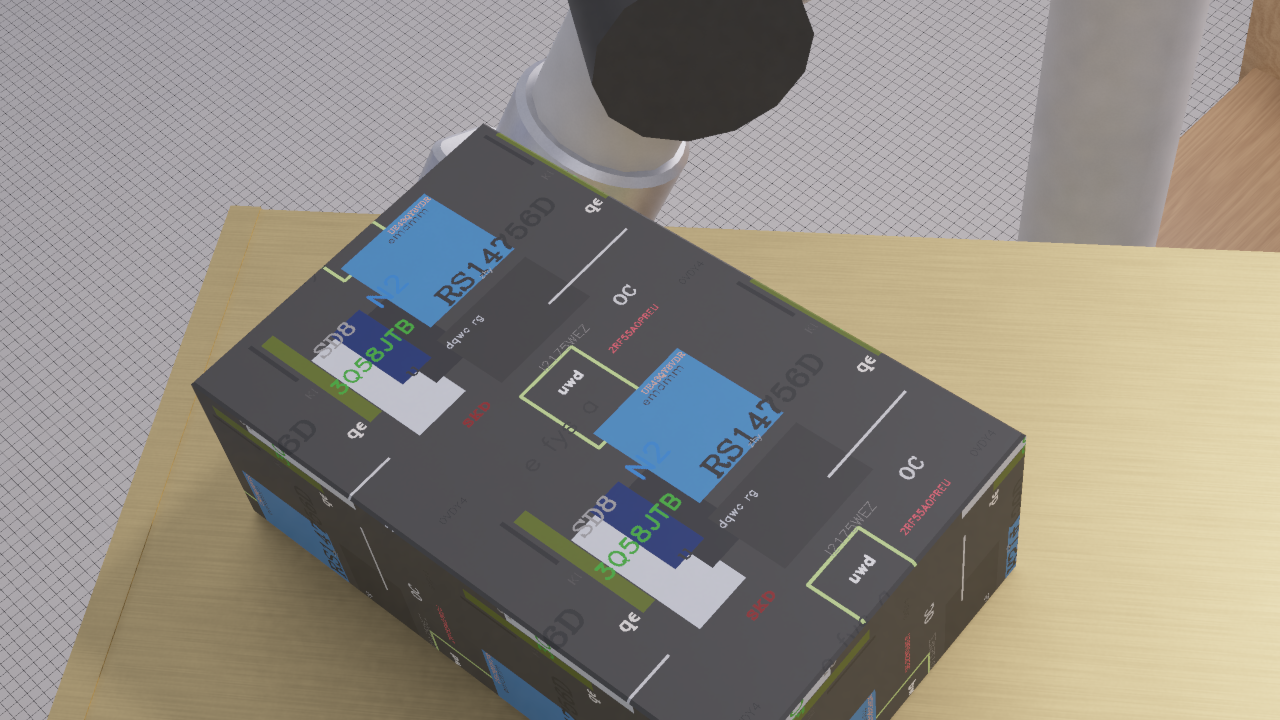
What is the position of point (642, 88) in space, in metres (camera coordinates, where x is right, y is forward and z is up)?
(0.001, 0.697, 0.097)

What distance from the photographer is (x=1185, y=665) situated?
43.8 centimetres

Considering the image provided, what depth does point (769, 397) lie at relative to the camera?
0.43 metres

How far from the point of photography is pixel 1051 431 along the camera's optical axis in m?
0.48

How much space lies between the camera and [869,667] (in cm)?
40.7

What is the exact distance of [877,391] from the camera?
0.42m

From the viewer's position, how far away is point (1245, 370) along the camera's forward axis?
483 millimetres

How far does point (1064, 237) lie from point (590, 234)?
44.4cm

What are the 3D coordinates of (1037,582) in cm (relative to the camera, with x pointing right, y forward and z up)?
(9.2, 45.4, -5.2)

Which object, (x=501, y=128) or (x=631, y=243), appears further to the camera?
(x=501, y=128)

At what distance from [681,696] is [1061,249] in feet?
0.62

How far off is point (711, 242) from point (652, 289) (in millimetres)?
82

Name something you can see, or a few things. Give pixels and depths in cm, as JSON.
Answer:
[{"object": "box", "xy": [614, 460], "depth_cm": 42.1}]

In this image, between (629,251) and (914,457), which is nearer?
(914,457)

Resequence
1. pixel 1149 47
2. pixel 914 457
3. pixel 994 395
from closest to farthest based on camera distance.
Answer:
pixel 914 457 < pixel 994 395 < pixel 1149 47

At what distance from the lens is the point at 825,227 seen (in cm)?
239.6

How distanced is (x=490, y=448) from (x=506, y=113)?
359 mm

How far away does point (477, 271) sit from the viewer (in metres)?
0.46
